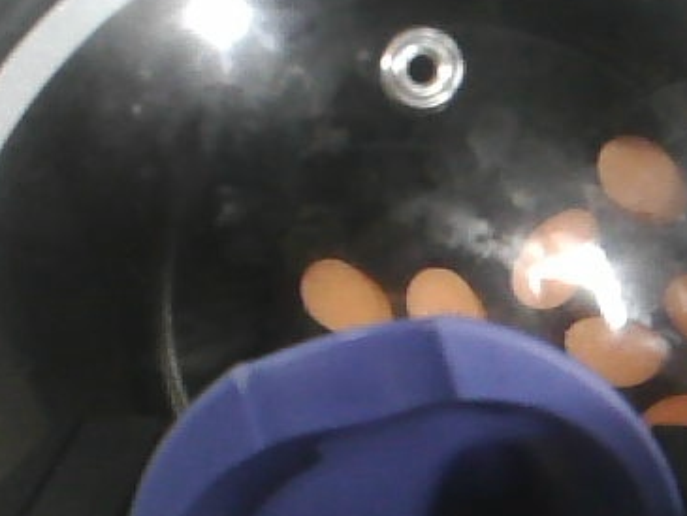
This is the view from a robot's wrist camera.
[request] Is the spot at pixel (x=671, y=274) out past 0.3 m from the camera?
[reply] No
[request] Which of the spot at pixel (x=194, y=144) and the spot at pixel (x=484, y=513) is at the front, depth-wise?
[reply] Looks like the spot at pixel (x=484, y=513).
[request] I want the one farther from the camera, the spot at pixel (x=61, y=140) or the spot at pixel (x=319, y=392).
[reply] It's the spot at pixel (x=61, y=140).
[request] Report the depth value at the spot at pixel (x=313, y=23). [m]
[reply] Depth: 0.205 m.
